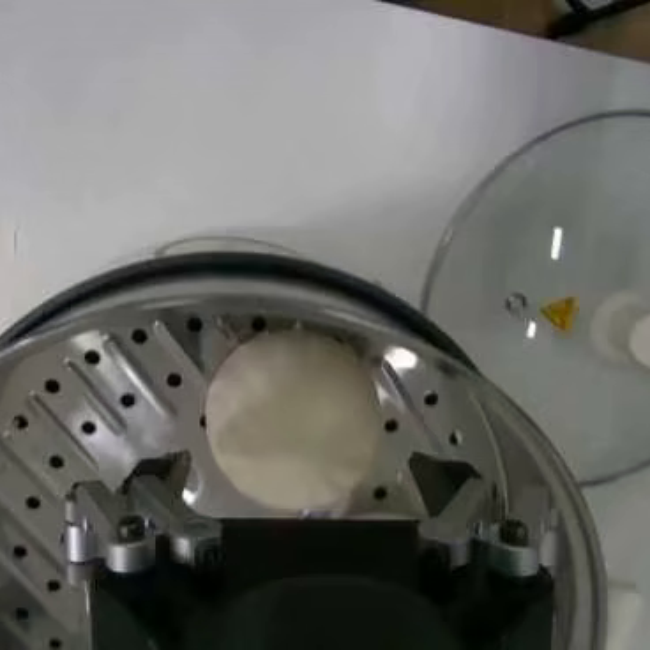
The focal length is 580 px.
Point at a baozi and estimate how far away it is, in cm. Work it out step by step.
Pixel: (295, 415)
Endpoints: (205, 420), (382, 420)
Apparent span = 382 − 205 = 177 px
Actual span ≈ 7.3 cm
Distance = focal length × actual span ÷ apparent span = 580 × 7.3 ÷ 177 = 23.9 cm
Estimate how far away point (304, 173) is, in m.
0.390
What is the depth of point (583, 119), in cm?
40.3
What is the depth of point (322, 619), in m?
0.126
